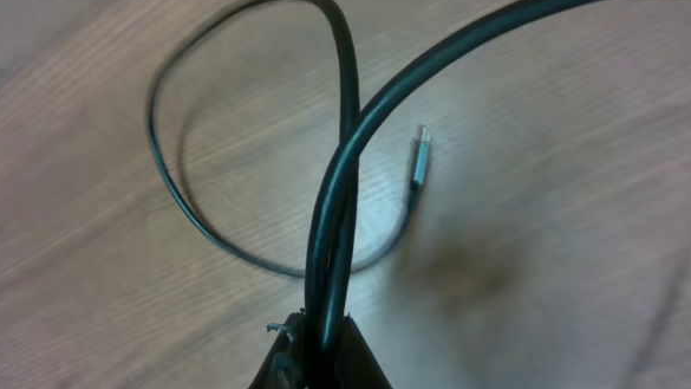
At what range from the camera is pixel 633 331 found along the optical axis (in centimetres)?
20.6

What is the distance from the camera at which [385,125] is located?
239 mm

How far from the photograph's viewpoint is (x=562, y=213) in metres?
0.216

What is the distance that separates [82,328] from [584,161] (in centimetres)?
35.8

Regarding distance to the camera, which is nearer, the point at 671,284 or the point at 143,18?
the point at 671,284

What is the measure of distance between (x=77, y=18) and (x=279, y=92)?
18.9cm

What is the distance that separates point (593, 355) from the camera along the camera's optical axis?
20.9 cm

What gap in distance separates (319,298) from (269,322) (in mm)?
177

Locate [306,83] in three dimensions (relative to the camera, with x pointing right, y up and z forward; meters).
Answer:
(-0.026, 0.073, 0.252)

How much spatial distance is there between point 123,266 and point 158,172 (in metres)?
0.075

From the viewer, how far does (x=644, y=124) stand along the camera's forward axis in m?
0.210

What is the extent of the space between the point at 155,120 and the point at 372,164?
0.165m

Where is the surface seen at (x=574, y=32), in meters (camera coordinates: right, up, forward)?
(0.129, 0.091, 0.219)

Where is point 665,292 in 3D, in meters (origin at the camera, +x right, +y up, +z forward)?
(0.166, -0.051, 0.204)

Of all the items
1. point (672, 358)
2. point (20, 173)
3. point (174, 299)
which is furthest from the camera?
point (20, 173)

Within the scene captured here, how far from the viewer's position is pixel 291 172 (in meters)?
0.251

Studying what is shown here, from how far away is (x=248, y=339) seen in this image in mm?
251

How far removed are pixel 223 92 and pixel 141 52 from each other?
0.080 m

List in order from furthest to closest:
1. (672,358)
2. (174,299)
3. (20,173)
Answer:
(20,173), (174,299), (672,358)

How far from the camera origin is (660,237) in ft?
0.674

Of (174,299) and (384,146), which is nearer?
(384,146)

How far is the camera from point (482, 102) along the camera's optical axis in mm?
228
